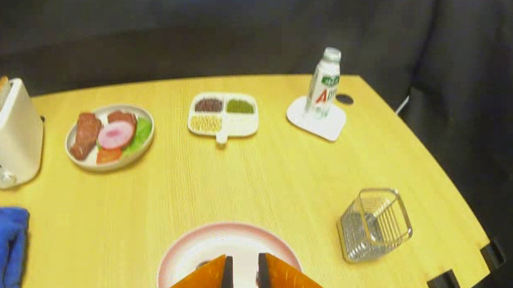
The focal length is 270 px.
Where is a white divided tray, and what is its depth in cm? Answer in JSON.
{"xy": [221, 125], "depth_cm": 61.7}
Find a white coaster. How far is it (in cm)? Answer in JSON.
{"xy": [325, 127], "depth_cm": 65.6}
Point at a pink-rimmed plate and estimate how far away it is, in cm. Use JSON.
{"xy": [236, 238], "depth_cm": 39.5}
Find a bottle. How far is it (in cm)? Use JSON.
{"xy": [328, 69], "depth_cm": 55.5}
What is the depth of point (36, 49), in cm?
53.1
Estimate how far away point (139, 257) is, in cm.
36.0
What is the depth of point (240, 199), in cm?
47.4
